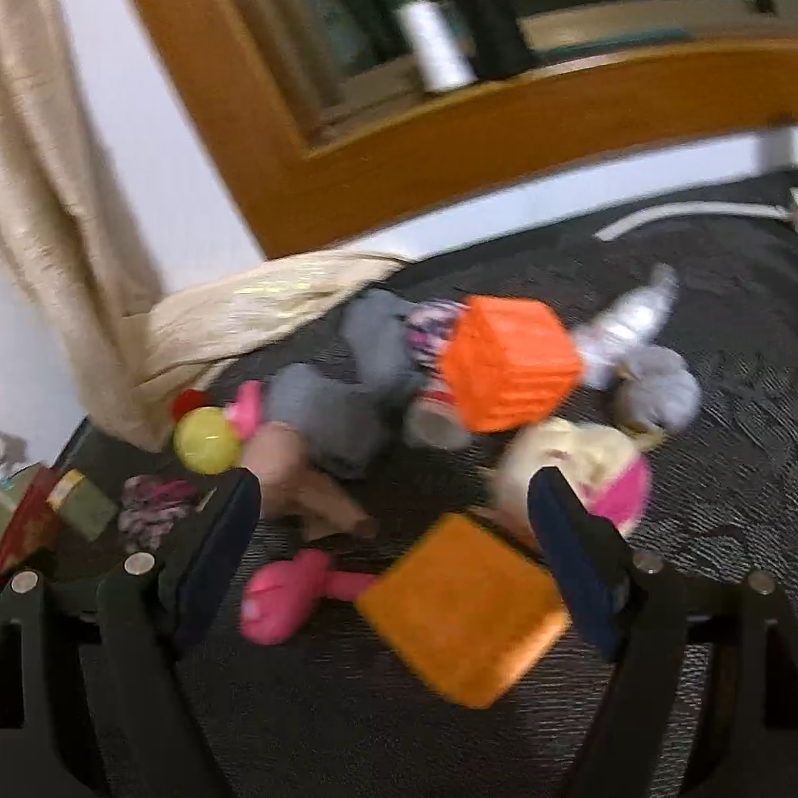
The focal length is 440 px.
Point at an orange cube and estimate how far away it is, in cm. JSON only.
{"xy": [510, 364], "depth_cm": 20.2}
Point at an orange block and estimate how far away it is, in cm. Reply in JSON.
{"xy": [466, 612], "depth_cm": 12.9}
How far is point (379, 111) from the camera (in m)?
0.45
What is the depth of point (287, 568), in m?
0.20
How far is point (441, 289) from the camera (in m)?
0.41
